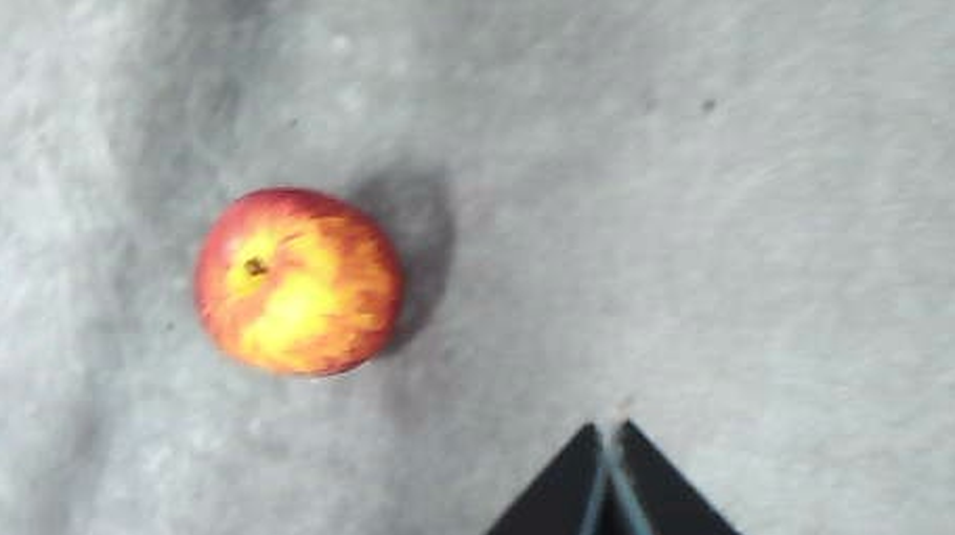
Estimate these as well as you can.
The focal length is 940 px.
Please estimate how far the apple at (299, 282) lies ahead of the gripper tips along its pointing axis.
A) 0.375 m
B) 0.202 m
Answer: B
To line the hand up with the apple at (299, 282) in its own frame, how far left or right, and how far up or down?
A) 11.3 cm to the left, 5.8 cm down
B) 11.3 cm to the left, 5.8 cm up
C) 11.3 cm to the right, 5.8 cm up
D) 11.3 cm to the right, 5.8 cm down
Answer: A
